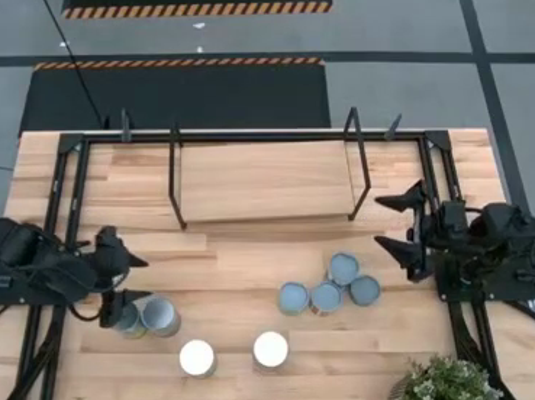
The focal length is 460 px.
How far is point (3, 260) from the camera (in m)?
0.693
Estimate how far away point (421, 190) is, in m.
0.817
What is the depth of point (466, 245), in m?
0.802
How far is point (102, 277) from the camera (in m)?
0.777
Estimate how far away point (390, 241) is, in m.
0.780
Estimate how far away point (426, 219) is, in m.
0.820
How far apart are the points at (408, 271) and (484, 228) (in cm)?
14.3
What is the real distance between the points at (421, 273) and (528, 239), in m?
0.233
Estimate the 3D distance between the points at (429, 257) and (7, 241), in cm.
66.9
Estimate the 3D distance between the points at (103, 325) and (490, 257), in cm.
70.6
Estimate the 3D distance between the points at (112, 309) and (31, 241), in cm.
17.1
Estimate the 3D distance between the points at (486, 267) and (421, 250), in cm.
19.5
